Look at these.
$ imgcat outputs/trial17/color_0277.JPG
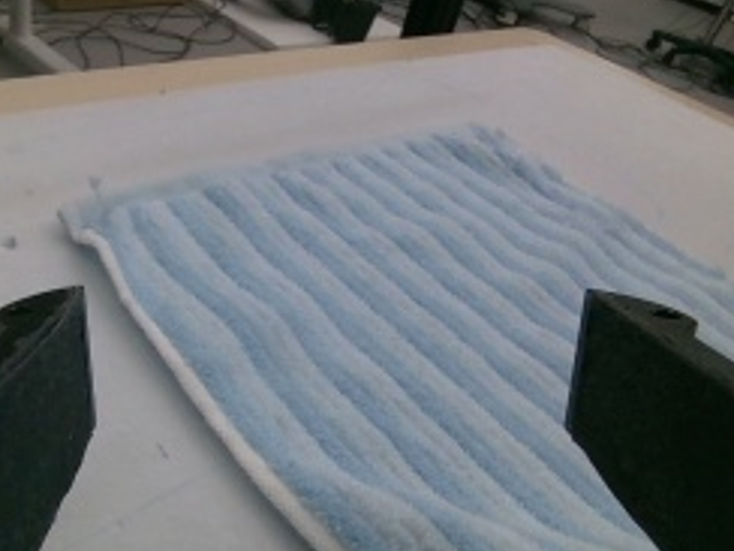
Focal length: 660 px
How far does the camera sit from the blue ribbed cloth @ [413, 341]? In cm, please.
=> 23.5
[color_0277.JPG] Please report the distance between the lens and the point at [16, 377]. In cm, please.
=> 7.0
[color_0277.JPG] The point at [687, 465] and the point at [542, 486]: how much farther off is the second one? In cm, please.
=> 11.8
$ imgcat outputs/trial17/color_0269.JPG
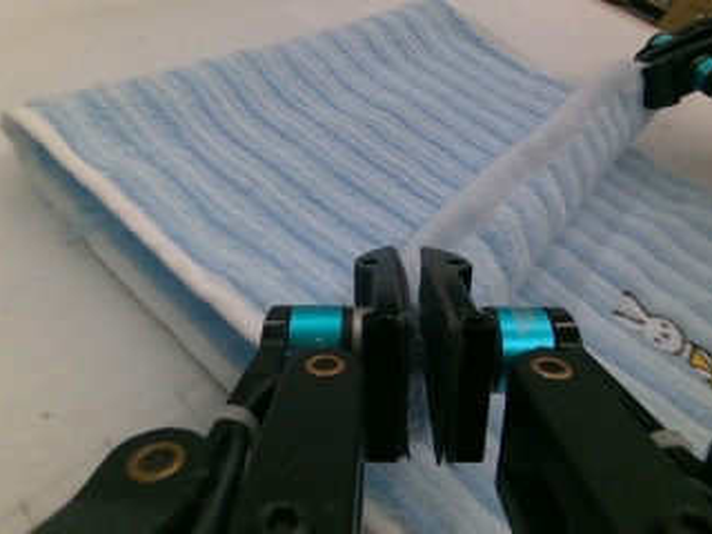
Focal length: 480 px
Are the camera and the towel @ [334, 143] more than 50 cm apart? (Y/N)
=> N
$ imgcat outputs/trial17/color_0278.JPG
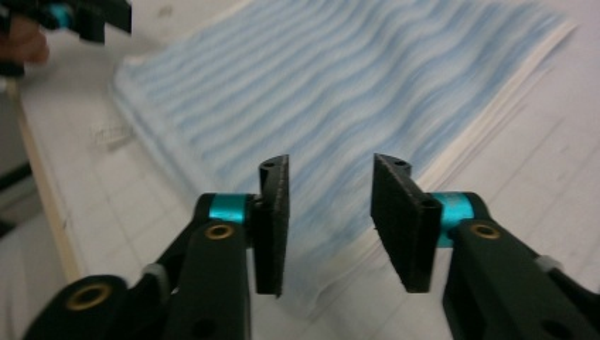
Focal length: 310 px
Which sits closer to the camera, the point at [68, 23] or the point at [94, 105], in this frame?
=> point at [68, 23]
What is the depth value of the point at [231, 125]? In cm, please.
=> 20.9
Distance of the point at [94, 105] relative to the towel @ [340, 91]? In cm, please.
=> 20.3
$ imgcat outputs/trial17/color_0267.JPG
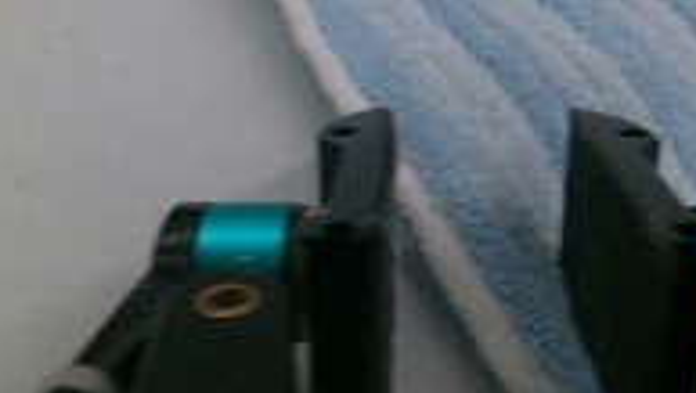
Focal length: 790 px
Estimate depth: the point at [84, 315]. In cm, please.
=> 10.8
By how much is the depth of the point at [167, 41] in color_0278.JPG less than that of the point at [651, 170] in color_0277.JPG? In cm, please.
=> 12.3
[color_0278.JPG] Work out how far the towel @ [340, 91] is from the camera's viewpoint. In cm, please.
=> 21.3
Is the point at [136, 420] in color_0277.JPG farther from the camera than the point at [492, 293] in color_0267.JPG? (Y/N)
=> Y
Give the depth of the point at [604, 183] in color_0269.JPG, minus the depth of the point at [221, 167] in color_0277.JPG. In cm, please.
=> -4.3
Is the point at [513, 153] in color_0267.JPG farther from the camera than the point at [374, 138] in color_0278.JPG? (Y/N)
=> N
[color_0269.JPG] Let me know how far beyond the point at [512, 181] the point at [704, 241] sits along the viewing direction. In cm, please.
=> 5.9
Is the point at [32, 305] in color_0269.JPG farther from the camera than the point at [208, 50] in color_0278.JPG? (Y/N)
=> N
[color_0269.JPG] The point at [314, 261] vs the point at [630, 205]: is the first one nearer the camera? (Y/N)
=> Y
